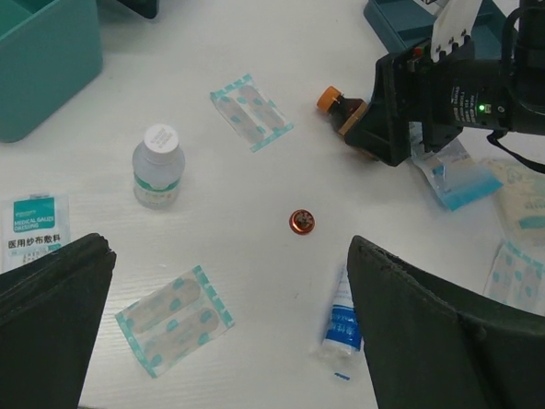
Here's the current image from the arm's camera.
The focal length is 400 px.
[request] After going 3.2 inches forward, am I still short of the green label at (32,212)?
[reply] yes
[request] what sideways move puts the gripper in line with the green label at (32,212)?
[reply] left: 19.1 centimeters
